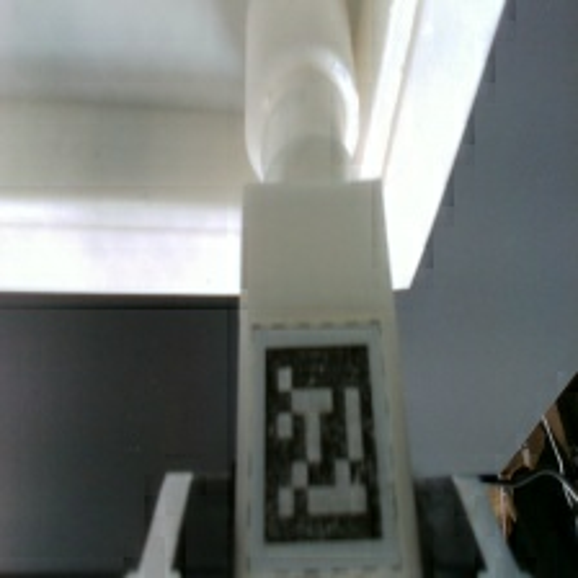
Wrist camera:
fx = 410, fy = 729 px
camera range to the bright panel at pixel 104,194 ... 130 millimetres.
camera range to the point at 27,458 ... 272 millimetres.
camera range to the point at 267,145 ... 105 millimetres.
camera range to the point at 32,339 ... 210 millimetres.
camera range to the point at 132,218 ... 133 millimetres.
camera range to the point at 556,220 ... 191 millimetres.
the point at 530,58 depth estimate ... 150 millimetres.
